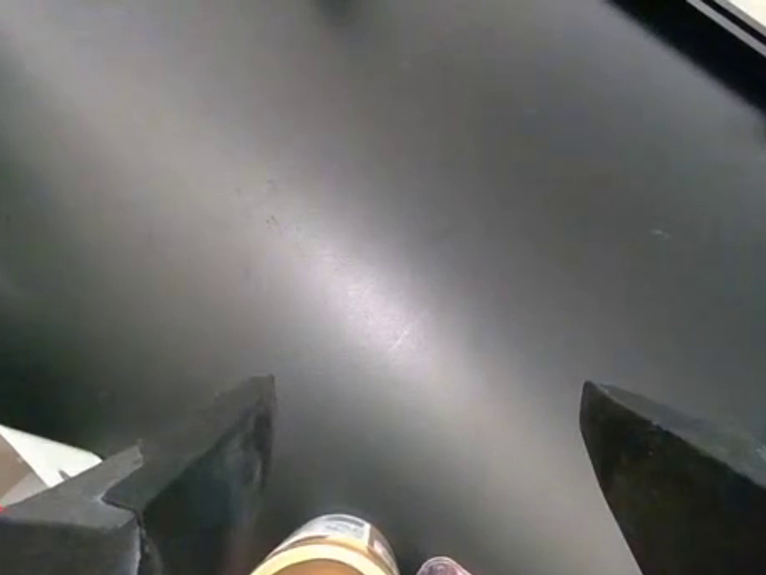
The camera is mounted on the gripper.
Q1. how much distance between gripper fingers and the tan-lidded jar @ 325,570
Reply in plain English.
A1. Looks like 0.092m.

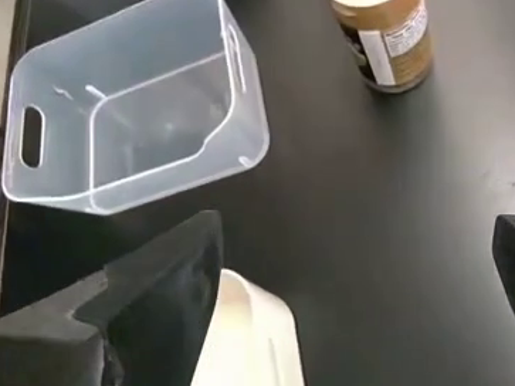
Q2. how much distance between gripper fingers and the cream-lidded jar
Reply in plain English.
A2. Looks like 0.194m.

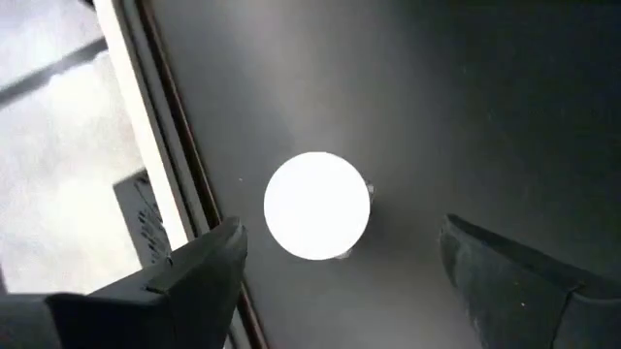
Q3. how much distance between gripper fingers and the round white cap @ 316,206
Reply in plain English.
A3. Looks like 0.024m.

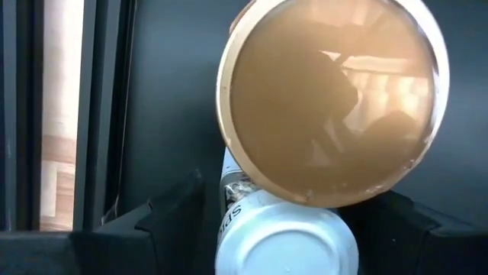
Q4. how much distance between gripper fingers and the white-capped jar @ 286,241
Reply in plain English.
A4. Looks like 0.038m.

